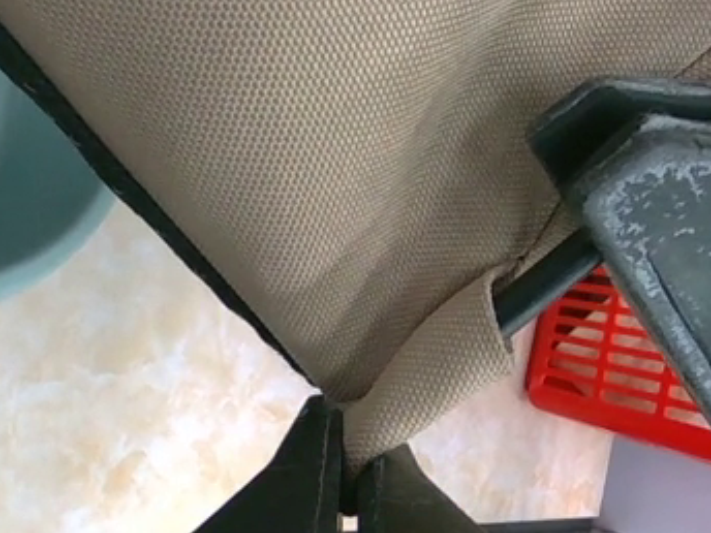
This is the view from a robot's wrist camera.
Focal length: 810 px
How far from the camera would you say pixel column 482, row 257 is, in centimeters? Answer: 12.8
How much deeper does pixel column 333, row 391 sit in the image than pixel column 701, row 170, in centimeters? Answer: 3.2
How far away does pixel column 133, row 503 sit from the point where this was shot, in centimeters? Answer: 34.9
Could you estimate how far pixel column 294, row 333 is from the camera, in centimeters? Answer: 12.7
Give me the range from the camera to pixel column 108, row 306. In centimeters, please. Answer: 33.2
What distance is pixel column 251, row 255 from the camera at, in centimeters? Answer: 11.9
